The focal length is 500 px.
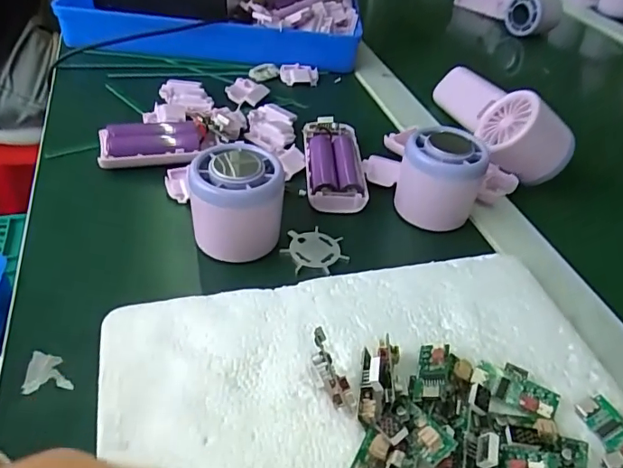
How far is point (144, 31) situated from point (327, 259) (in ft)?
1.088

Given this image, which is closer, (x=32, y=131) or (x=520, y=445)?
(x=520, y=445)

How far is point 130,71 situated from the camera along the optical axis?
497 millimetres

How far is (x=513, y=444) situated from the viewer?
8.29 inches

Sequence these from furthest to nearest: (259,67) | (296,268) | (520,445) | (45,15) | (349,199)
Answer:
(45,15)
(259,67)
(349,199)
(296,268)
(520,445)

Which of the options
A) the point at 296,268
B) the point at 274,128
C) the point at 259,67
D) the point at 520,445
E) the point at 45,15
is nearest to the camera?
the point at 520,445

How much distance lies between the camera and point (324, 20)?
0.521 metres

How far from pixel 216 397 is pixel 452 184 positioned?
0.657 feet

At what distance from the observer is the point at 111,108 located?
445 mm

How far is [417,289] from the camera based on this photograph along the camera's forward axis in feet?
0.957

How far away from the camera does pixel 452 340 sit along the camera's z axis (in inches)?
10.55

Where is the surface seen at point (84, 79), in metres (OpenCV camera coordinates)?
(-0.217, -0.147, 0.479)

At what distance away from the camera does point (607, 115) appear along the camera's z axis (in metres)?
1.025

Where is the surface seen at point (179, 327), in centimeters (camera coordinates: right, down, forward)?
(-6.8, 4.8, 26.0)

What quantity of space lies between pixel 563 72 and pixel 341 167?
715 mm

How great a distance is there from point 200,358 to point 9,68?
28.20 inches

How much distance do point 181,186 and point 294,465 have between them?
0.207 metres

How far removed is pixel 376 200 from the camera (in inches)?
14.77

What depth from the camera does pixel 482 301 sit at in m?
0.290

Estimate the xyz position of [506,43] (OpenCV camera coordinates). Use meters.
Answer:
(0.266, -0.259, 0.684)

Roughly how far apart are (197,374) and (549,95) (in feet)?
3.074

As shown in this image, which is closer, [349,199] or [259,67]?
[349,199]

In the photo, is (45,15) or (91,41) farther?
(45,15)
